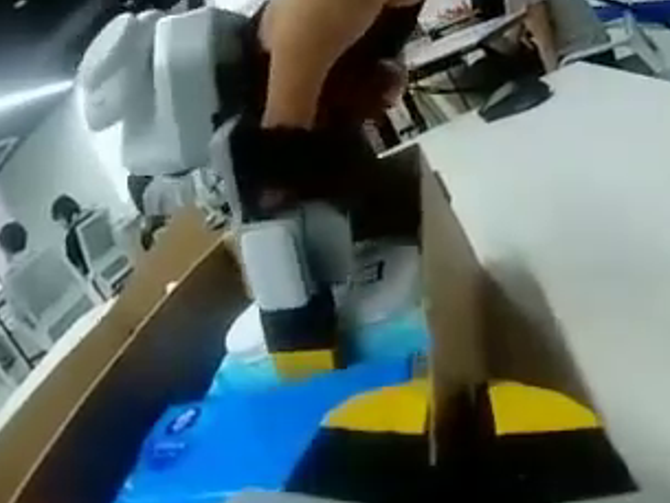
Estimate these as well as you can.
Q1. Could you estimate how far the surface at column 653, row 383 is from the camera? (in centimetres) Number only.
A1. 14.0

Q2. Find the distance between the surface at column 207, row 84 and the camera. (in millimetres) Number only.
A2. 160

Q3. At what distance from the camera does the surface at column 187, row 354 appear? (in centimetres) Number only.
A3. 24.0

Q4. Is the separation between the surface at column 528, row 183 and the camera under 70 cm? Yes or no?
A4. Yes.

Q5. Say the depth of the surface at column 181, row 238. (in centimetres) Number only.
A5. 31.6

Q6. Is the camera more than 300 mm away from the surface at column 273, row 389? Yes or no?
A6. No.

